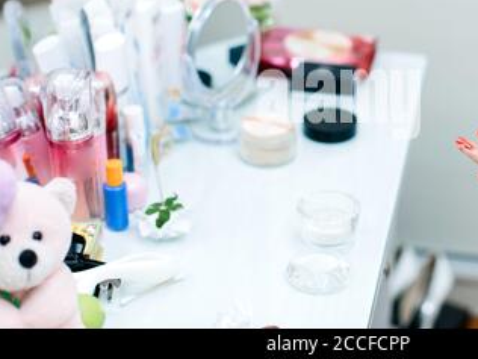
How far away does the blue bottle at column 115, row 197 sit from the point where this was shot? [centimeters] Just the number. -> 131.7
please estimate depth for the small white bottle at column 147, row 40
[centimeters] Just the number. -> 145.7
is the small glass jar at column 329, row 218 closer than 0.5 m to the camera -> nope
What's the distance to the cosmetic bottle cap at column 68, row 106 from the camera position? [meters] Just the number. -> 1.300
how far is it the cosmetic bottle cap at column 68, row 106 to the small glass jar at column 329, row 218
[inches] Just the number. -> 11.4
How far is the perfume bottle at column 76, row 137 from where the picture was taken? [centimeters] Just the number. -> 130.2
